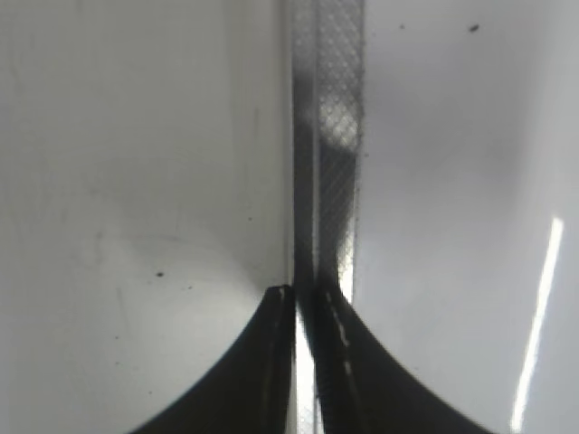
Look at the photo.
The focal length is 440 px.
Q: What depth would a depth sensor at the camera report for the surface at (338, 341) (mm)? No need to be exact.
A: about 88 mm
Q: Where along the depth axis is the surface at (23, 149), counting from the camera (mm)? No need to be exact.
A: about 112 mm
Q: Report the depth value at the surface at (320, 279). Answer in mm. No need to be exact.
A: about 123 mm
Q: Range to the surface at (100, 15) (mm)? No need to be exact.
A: about 104 mm
